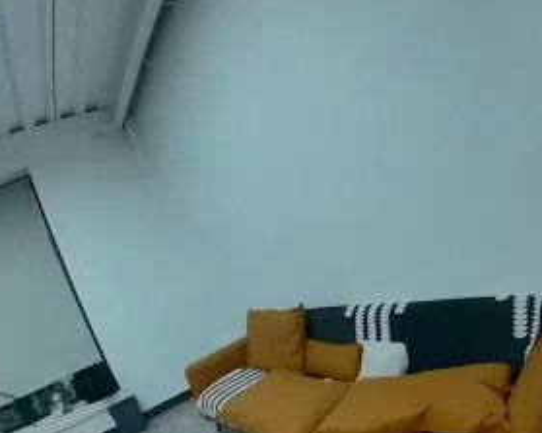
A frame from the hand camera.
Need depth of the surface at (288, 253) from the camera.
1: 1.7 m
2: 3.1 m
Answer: 1
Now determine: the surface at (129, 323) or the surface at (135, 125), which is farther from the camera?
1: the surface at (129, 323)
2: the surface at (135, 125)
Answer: 2
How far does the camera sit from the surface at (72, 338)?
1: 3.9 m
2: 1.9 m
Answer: 2
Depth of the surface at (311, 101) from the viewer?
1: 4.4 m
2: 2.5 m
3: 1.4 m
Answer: 3
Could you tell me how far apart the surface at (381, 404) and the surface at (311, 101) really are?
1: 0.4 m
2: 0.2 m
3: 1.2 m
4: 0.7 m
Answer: 3
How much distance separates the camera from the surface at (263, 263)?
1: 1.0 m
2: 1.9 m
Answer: 2
